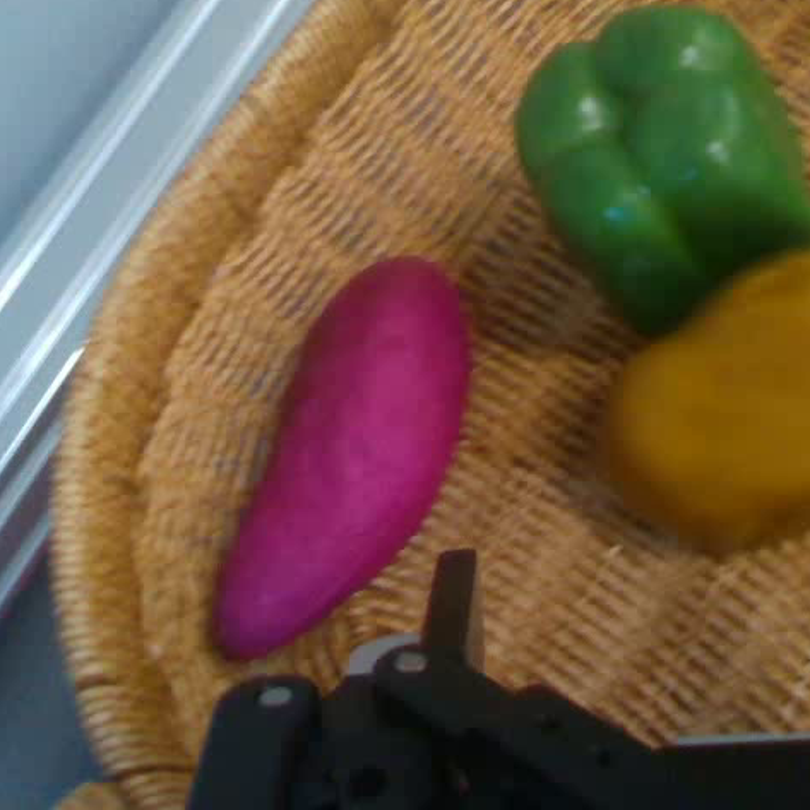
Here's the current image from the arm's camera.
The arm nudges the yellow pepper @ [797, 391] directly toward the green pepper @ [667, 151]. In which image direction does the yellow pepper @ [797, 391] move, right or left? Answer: left
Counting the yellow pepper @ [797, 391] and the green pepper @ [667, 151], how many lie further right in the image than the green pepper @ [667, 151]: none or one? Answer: one
